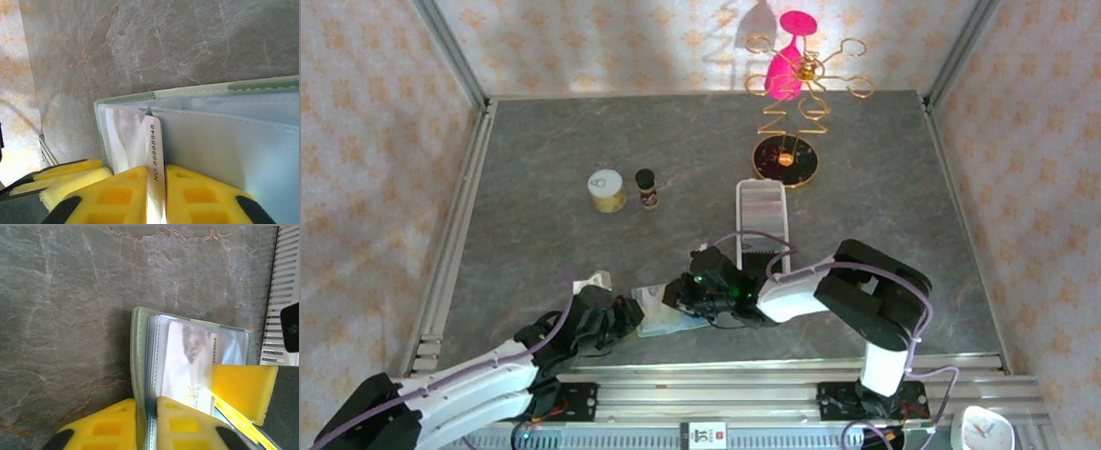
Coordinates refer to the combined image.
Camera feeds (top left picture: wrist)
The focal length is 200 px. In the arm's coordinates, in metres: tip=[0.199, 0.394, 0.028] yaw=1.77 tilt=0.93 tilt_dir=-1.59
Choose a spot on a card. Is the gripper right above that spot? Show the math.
Card: at (154, 141)
Where the gripper would land: (158, 174)
Error right in the image ≈ 0.002 m
Error up in the image ≈ 0.018 m
Image right, in the arm's axes = (cos(yaw), sin(yaw)) = (cos(1.77), sin(1.77)) = (-0.198, 0.980)
Image up, in the arm's axes = (-sin(yaw), cos(yaw)) = (-0.980, -0.198)
Move = error right * image right + error up * image up = 0.002 * (-0.198, 0.980) + 0.018 * (-0.980, -0.198) = (-0.018, -0.002) m
New position = tip + move = (0.199, 0.394) + (-0.018, -0.002) = (0.181, 0.392) m
Length of the move = sqrt((-0.018)^2 + (-0.002)^2) = 0.018 m
Lined up (within 0.02 m)? 0.018 < 0.02, so yes
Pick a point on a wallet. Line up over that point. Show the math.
Wallet: at (238, 132)
Where the gripper would land: (158, 174)
Error right in the image ≈ 0.032 m
Error up in the image ≈ 0.031 m
Image right, in the arm's axes = (cos(yaw), sin(yaw)) = (cos(1.77), sin(1.77)) = (-0.198, 0.980)
Image up, in the arm's axes = (-sin(yaw), cos(yaw)) = (-0.980, -0.198)
Move = error right * image right + error up * image up = 0.032 * (-0.198, 0.980) + 0.031 * (-0.980, -0.198) = (-0.037, 0.025) m
New position = tip + move = (0.199, 0.394) + (-0.037, 0.025) = (0.162, 0.419) m
Length of the move = sqrt((-0.037)^2 + 0.025^2) = 0.045 m
Lined up before the move (within 0.02 m)? 0.045 >= 0.02, so no
